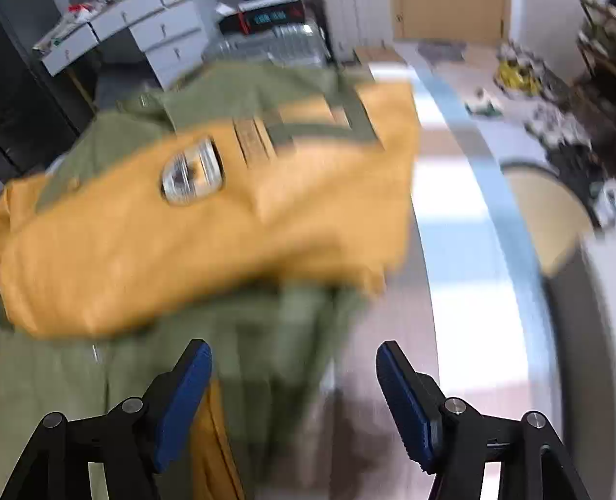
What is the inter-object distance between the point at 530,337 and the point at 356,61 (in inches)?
44.15

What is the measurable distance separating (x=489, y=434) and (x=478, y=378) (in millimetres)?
90

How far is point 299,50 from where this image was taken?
887 millimetres

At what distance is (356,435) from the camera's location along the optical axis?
13.1 cm

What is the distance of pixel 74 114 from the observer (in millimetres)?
1189

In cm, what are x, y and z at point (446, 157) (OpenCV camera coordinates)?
(12.0, -8.1, 23.2)

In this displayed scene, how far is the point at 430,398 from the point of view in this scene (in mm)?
75

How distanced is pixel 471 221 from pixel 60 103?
6.204 feet

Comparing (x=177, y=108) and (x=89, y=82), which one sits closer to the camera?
(x=177, y=108)

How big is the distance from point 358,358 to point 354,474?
0.213 feet

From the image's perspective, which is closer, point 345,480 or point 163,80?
point 345,480

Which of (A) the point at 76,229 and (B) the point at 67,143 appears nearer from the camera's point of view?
(A) the point at 76,229

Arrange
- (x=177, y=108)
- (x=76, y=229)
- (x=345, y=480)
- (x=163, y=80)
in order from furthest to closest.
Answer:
(x=163, y=80), (x=177, y=108), (x=76, y=229), (x=345, y=480)

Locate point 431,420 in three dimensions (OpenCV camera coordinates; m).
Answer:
(0.034, 0.046, 0.067)

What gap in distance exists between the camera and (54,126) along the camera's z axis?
118.3 cm

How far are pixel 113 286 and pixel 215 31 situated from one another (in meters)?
1.35

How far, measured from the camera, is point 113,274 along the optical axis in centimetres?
14.4

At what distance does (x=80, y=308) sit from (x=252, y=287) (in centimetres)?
10.8

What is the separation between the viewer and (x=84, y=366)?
6.23 inches

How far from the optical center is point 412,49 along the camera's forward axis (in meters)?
1.25

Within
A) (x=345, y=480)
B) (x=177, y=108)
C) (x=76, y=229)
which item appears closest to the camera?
(x=345, y=480)

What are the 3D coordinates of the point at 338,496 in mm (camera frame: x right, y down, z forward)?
(17, 125, 114)

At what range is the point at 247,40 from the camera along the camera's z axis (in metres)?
0.85
